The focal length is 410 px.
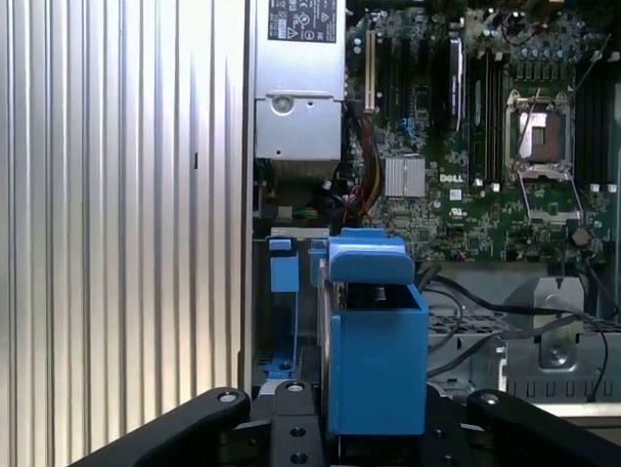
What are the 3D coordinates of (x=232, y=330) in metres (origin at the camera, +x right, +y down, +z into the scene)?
(-0.088, 0.109, 0.456)

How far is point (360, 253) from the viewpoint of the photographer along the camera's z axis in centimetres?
9.2

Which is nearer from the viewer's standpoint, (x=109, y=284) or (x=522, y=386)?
(x=522, y=386)

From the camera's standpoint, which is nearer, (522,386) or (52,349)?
(522,386)

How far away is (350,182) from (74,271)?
316 millimetres

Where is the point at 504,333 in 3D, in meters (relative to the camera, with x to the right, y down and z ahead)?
(0.164, 0.084, 0.338)

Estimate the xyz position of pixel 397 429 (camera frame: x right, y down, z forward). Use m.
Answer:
(0.020, 0.046, 0.093)

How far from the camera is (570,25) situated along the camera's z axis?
1.513ft

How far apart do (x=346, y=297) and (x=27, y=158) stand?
0.483m

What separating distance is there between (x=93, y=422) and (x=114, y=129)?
325 millimetres

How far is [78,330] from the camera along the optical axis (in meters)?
0.441

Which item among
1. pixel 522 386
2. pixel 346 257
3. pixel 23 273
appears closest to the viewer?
pixel 346 257

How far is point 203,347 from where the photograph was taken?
0.453 meters

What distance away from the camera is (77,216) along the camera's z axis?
44.5 centimetres

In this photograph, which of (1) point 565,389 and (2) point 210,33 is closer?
(1) point 565,389

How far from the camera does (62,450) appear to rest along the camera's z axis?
438 millimetres

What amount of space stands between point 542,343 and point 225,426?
36.8 centimetres

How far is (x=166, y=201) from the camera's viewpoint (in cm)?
45.4

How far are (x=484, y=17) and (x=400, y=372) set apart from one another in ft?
1.575

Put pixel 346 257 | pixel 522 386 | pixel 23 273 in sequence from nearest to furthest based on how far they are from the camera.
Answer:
1. pixel 346 257
2. pixel 522 386
3. pixel 23 273

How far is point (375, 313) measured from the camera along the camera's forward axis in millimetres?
93

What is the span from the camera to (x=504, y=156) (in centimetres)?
45.3

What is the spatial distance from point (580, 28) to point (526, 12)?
7.0 cm
